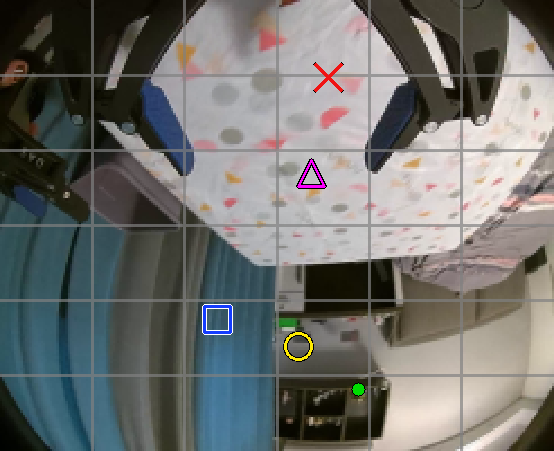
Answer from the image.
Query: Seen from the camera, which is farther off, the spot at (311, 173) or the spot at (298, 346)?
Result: the spot at (298, 346)
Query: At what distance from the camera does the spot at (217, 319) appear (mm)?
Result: approximately 708 mm
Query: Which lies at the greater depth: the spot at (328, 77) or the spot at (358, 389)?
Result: the spot at (358, 389)
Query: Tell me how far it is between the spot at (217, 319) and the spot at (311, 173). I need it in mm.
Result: approximately 643 mm
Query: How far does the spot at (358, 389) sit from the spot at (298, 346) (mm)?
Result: approximately 719 mm
